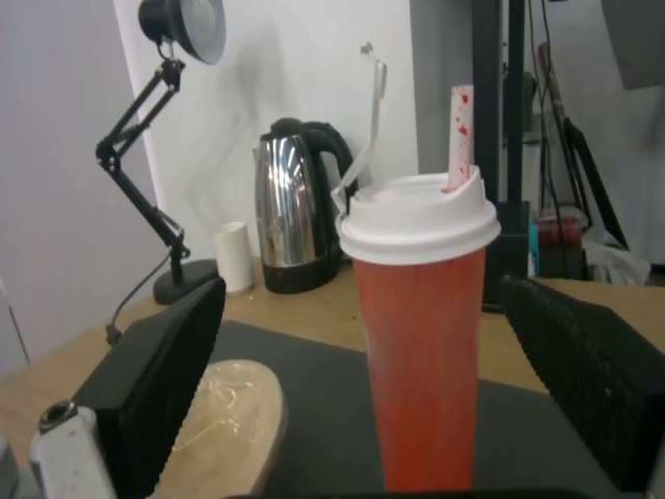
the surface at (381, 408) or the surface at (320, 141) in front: the surface at (381, 408)
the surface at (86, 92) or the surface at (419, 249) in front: the surface at (419, 249)
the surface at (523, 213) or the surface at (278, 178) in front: the surface at (523, 213)
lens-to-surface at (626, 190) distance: 215 centimeters
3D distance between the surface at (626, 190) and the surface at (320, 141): 248 centimeters
